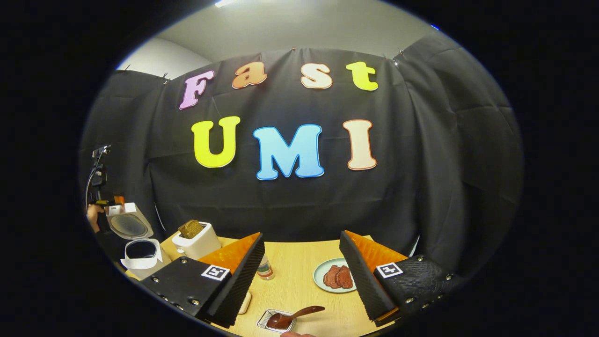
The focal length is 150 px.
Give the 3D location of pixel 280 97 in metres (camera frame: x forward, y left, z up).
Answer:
(0.740, 0.111, 0.471)

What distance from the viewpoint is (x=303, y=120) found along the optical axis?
0.740 metres

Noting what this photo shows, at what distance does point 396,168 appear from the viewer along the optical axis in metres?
0.710

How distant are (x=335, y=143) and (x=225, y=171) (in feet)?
1.964

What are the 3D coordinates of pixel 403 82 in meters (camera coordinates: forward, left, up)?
(0.688, -0.731, 0.716)

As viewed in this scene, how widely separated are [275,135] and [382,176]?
0.608 meters

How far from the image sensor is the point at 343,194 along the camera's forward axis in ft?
2.376

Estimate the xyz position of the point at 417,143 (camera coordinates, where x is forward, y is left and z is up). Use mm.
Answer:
(674, -686, 185)

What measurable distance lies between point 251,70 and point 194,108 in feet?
1.505

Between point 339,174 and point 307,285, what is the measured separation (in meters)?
0.580

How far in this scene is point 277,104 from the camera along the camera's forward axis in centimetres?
74.0

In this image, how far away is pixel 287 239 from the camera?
29.00 inches

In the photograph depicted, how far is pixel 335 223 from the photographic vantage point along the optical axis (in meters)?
0.726

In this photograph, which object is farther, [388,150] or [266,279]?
[388,150]

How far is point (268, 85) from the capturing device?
739mm

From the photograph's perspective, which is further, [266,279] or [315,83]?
[315,83]

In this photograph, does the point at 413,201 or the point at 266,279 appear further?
the point at 413,201

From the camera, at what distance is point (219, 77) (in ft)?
2.342

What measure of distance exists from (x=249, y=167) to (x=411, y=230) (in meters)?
1.019

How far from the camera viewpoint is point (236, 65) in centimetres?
72.7

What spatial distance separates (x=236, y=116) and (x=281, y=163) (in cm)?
40.3
